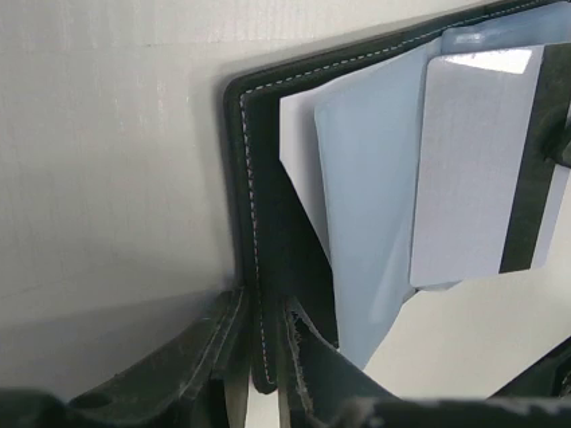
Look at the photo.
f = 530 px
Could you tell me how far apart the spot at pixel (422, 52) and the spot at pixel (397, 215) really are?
4.9 centimeters
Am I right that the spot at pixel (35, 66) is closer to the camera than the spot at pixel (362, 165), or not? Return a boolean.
True
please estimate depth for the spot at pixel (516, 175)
17.8 centimeters
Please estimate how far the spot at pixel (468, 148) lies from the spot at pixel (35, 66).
12.9 centimeters
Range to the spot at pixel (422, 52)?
15.4 centimeters
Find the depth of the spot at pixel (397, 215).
16.9 centimeters
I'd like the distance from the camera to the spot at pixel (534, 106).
16.9 centimeters
